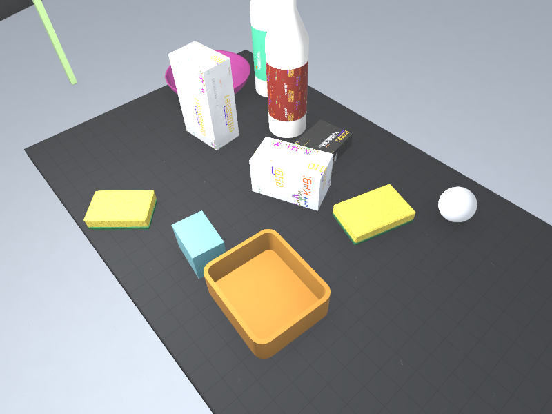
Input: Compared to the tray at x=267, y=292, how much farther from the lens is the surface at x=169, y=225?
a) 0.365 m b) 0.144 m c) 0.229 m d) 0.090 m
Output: d
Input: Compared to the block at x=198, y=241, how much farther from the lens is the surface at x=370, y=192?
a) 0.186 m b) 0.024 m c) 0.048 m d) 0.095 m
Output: d
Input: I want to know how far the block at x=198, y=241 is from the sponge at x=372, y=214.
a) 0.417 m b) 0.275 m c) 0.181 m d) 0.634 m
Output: b
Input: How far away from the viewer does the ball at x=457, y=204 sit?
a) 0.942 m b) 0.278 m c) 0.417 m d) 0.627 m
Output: d
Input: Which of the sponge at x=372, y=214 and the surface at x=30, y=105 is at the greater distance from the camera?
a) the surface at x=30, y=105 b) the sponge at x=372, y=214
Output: a
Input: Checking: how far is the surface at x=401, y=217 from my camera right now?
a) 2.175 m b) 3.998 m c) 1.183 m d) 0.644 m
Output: d
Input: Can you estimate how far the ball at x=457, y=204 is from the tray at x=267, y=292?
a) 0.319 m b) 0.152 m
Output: a
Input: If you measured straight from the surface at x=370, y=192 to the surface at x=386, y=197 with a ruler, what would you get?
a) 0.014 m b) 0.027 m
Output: b
